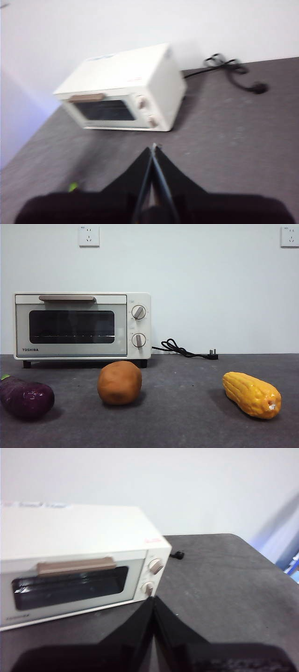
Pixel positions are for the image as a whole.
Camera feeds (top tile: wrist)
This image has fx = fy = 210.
Input: From the wrist camera view, how far is the oven at x=123, y=88 from the fingertips? Round it.
Output: The gap between the jaw tips and the oven at x=123, y=88 is about 42 cm.
